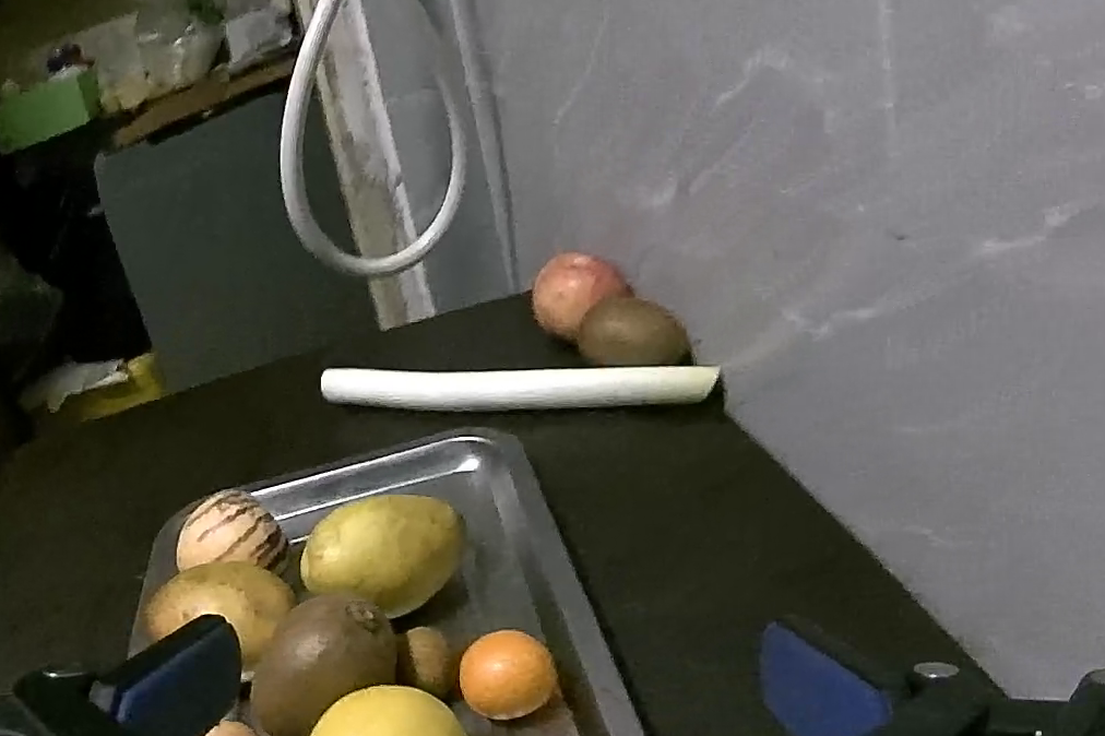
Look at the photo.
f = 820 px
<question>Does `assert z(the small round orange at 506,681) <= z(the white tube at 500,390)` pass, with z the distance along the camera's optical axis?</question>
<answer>Yes.</answer>
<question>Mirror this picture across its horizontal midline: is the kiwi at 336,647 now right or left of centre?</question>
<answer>Left.</answer>
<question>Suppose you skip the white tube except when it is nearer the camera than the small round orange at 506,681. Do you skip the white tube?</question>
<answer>Yes.</answer>
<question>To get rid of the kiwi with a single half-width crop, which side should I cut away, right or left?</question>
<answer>Left.</answer>
